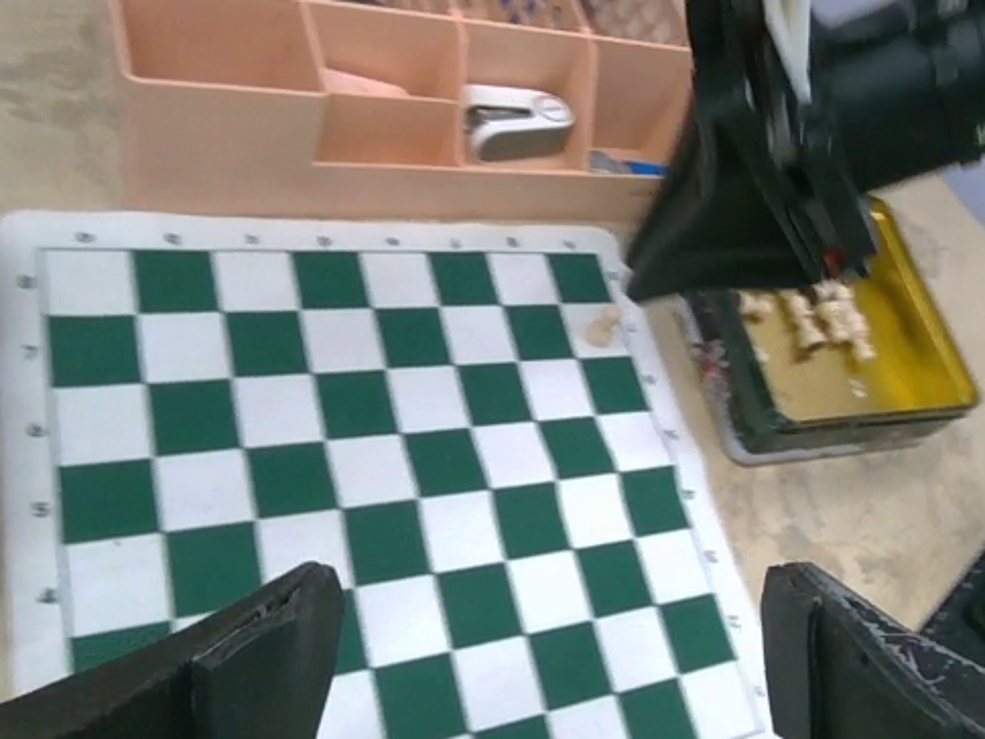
the board at (299,390) offset from gripper (L/R): 14.1 cm left
viewer distance to the board at (299,390): 42.0 cm
the stapler distance from fingertips: 40.3 cm
